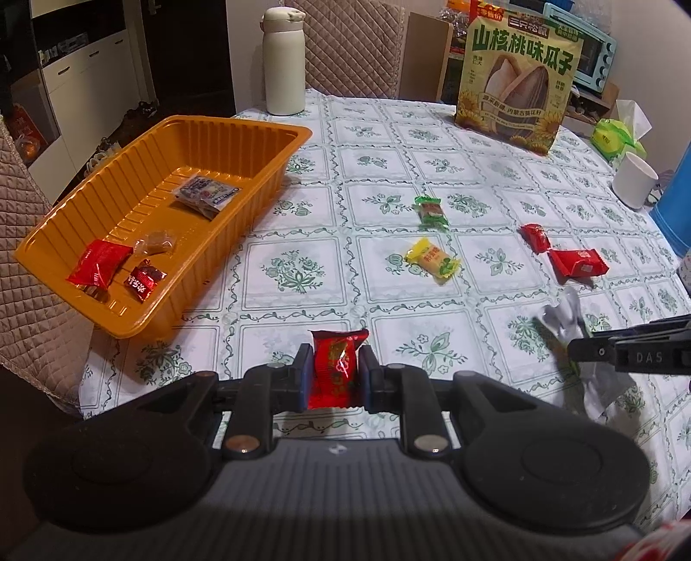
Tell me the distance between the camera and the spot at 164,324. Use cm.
20.9 cm
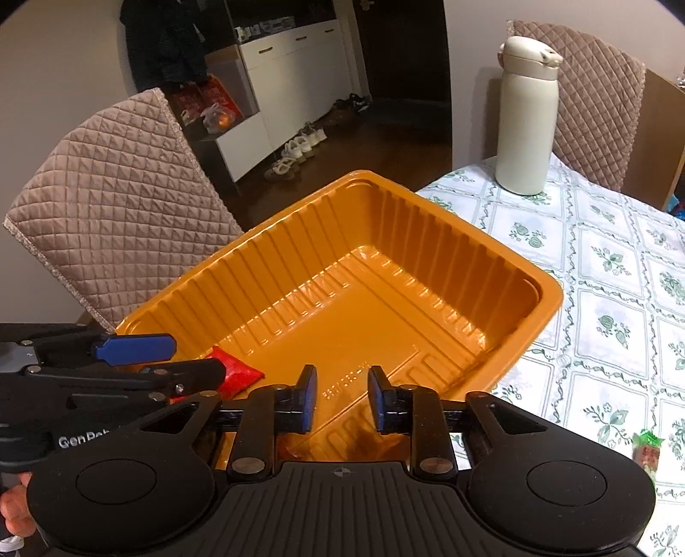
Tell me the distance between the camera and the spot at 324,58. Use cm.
201.0 cm
